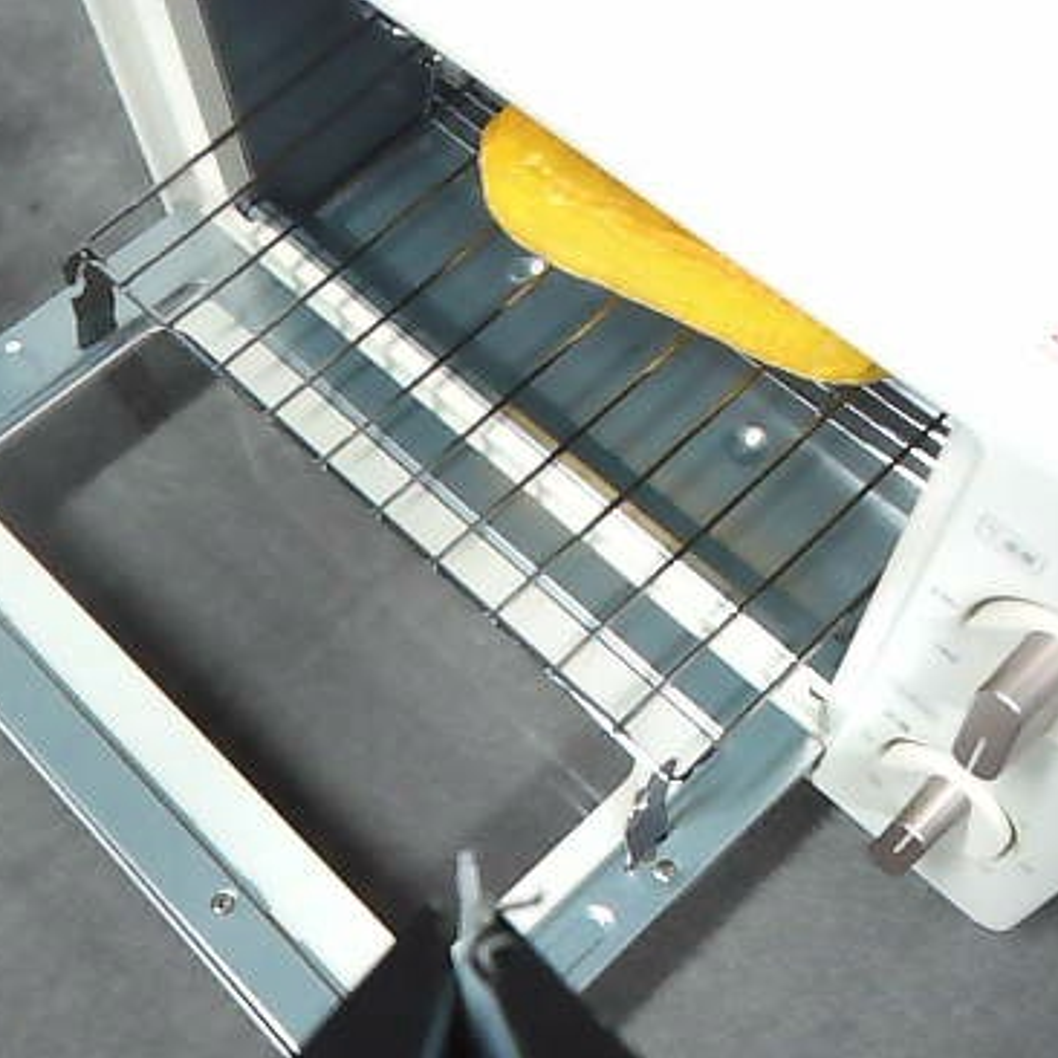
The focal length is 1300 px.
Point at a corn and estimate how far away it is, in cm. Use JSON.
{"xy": [663, 250], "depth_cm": 34.6}
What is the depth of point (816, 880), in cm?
39.3
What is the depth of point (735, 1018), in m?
0.378
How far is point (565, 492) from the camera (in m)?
0.419
